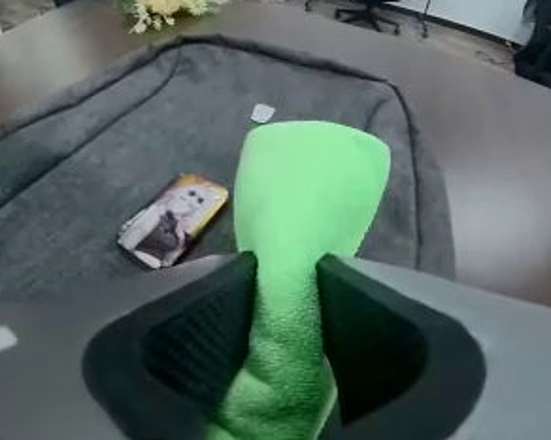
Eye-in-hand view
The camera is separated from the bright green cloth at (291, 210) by 11 cm.
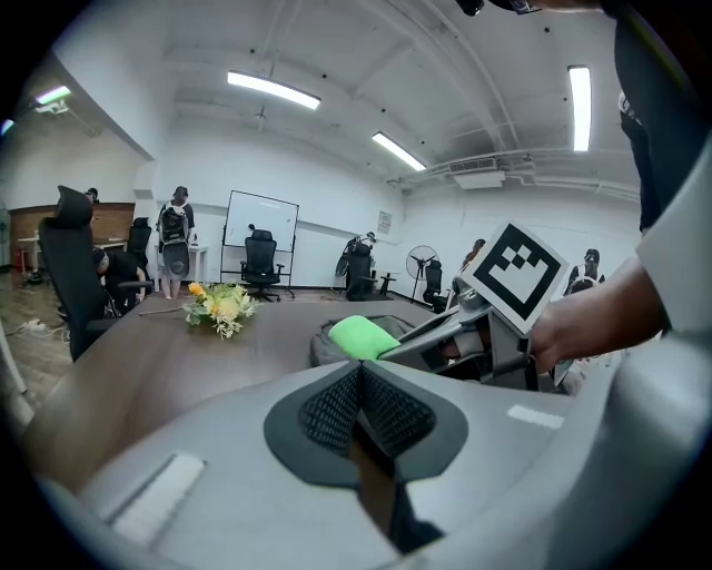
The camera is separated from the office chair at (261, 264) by 245 cm.
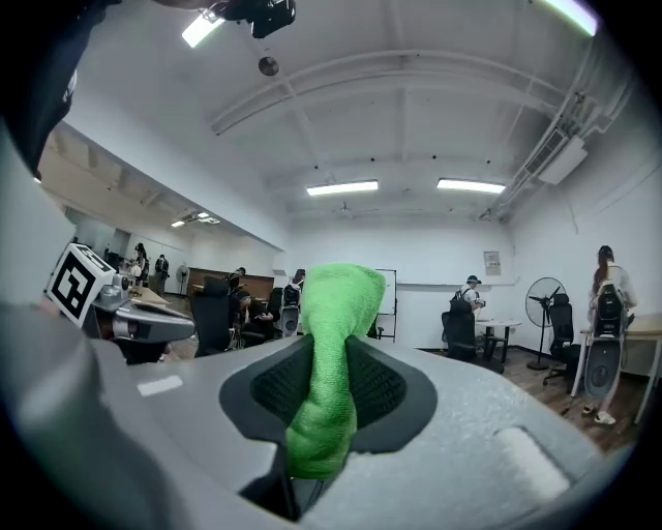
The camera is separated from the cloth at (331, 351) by 9 cm.
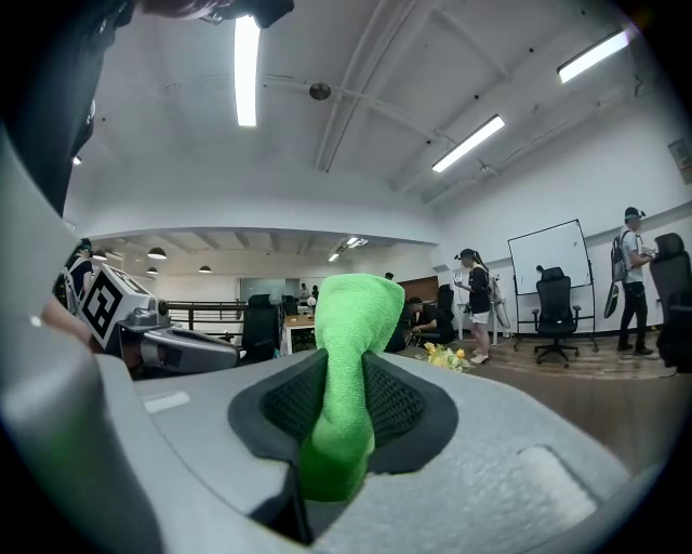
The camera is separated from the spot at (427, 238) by 332 cm.
